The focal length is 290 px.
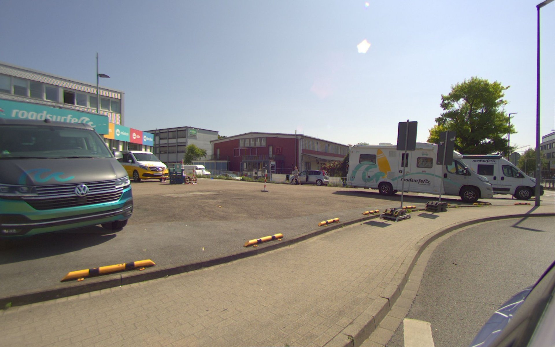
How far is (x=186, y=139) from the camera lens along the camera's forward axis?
65.6m

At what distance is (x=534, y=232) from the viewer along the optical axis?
7519mm

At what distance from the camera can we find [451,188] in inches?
549

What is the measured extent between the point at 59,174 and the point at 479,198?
15686mm

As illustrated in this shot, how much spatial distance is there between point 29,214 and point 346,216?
6.75m

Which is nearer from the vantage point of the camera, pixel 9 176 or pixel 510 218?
pixel 9 176

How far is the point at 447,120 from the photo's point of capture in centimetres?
3751

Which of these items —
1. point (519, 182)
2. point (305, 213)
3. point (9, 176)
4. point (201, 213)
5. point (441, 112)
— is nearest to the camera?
point (9, 176)

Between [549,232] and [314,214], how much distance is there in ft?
20.1

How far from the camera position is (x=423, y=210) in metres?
10.4

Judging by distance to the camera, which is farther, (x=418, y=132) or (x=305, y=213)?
(x=418, y=132)

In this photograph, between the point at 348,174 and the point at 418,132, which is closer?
the point at 418,132

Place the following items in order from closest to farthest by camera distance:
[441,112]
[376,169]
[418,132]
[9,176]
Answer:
[9,176] < [418,132] < [376,169] < [441,112]

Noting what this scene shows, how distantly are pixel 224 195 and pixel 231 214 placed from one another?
2.69 metres

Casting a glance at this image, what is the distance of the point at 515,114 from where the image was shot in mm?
36725

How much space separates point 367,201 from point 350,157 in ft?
16.8

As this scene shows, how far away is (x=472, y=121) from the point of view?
1466 inches

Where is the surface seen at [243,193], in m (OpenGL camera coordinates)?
(-1.13, -0.81, -10.54)

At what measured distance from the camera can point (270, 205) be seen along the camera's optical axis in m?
8.71

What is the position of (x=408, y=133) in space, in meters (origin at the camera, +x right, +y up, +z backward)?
(4.53, 1.19, -9.63)

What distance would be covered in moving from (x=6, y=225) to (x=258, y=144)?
5113 centimetres

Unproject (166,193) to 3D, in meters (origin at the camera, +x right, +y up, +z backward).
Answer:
(-3.69, -0.77, -9.86)

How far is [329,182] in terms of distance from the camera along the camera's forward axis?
2800 cm
